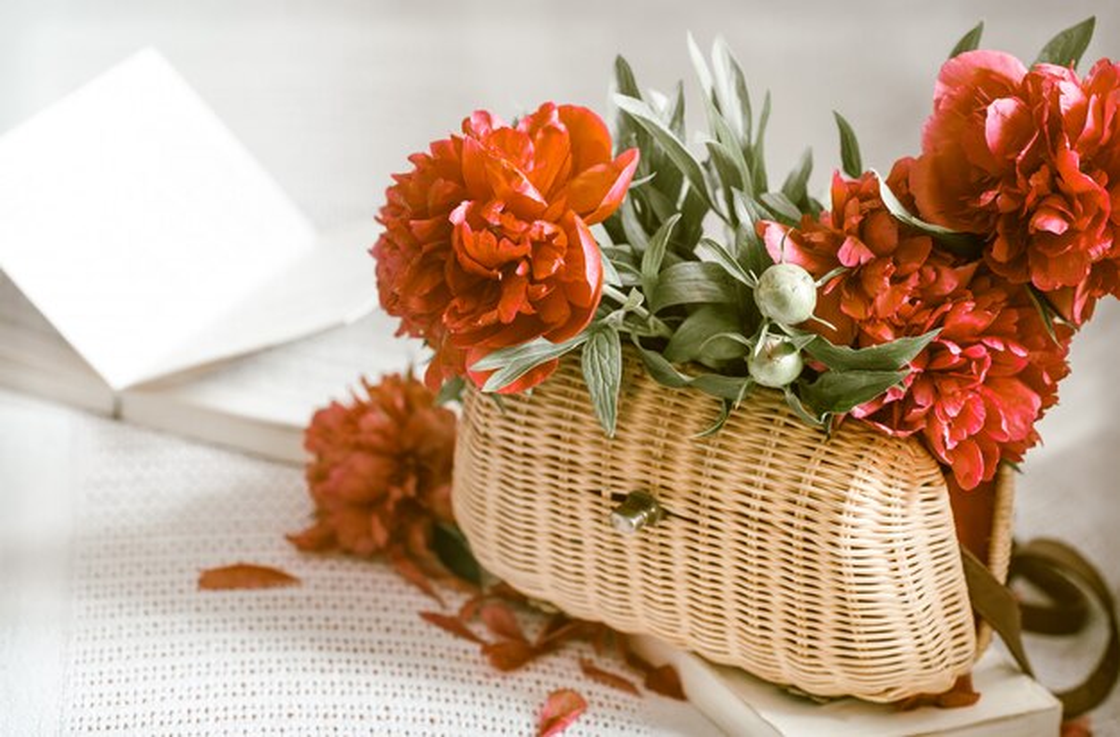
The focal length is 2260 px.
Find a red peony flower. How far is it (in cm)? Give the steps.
Location: (924, 299)
Edge pixels: (823, 213), (1031, 442)
Size in the image = √((1031 - 823)² + (442 - 213)²) = 309 px
True size ≈ 12.9 cm
Distance from the camera = focal length × true size / size in the image = 2260 × 12.9 / 309 = 94.3 cm
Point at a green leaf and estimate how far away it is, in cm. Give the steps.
Location: (870, 355)
Edge pixels: (809, 355), (924, 349)
Size in the image = √((924 - 809)² + (355 - 349)²) = 115 px
True size ≈ 4.7 cm
Distance from the camera = focal length × true size / size in the image = 2260 × 4.7 / 115 = 92.4 cm
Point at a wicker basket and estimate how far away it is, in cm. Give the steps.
Location: (727, 535)
Edge pixels: (458, 455), (984, 632)
Size in the image = √((984 - 458)² + (632 - 455)²) = 555 px
True size ≈ 24.7 cm
Distance from the camera = focal length × true size / size in the image = 2260 × 24.7 / 555 = 100.6 cm
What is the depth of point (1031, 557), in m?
1.18
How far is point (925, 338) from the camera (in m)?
0.92
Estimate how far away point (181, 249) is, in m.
1.32
